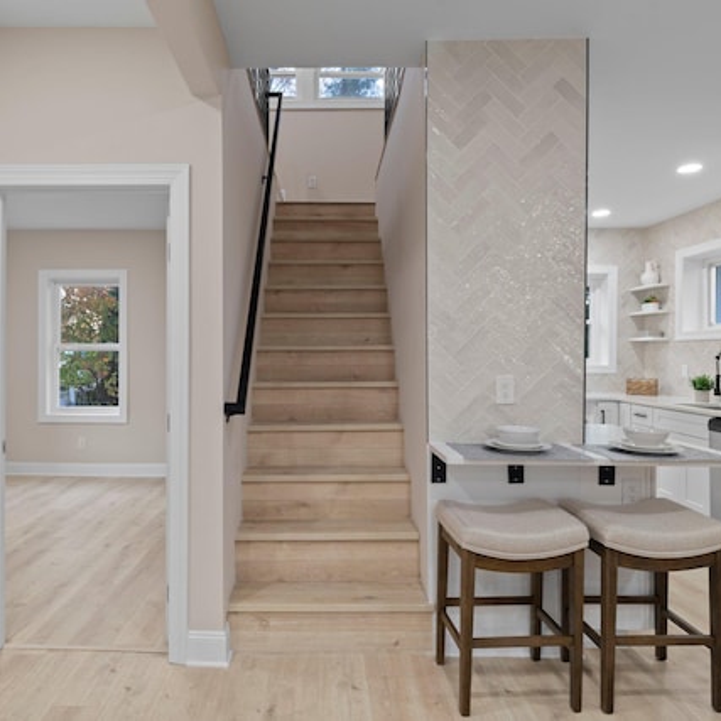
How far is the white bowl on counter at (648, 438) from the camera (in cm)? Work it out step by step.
Endpoints: (623, 437), (668, 437)
True size ≈ 16.9 cm
Size in pixels = 668 − 623 = 45 px
Focal length ≈ 570 px
Depth = focal length × true size / size in pixels = 570 × 16.9 / 45 = 214.1 cm
